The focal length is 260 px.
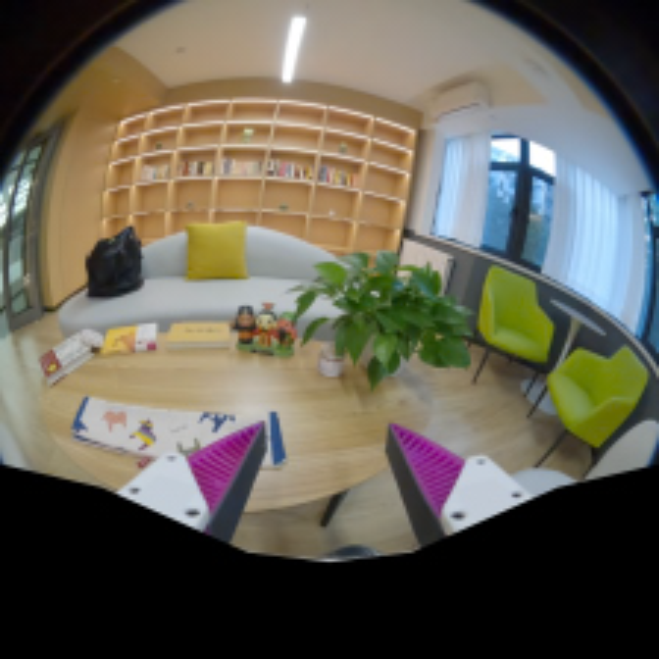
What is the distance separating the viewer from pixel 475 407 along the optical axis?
1359mm

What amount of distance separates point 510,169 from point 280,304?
284.3 centimetres

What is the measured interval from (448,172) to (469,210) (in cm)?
64.0

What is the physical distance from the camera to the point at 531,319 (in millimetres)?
1553

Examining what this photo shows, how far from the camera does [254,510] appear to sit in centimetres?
31.8

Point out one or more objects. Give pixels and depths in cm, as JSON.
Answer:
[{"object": "tabletop", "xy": [339, 413], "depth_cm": 56.7}, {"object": "books", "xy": [133, 428], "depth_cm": 37.6}, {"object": "potted plant", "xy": [378, 304], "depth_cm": 56.9}]

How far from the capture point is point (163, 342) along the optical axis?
2.225 ft

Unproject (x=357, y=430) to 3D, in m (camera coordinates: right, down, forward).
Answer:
(0.059, 0.220, 0.523)

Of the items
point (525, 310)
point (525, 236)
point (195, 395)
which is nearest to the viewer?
point (195, 395)

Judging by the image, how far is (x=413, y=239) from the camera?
3.01 metres

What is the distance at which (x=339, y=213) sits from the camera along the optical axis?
300.2cm

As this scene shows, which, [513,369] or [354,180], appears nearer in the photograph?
[513,369]

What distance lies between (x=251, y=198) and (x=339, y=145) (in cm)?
124.4

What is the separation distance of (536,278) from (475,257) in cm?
62.6

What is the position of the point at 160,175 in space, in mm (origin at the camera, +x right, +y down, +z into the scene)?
(-2046, -1852, 2140)

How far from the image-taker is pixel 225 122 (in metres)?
1.94

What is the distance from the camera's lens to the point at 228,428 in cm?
46.4

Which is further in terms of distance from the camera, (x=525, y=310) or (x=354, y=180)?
(x=354, y=180)
